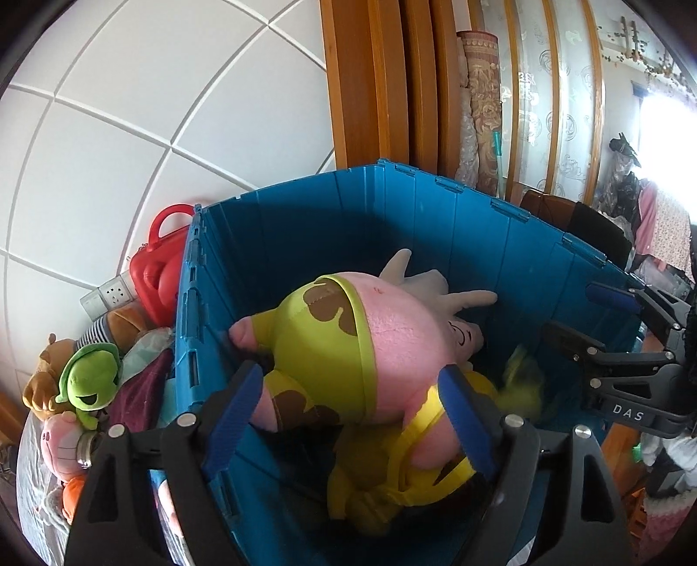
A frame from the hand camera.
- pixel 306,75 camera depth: 55.3 centimeters
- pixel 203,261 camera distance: 26.6 centimeters
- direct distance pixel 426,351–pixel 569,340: 10.4 centimeters
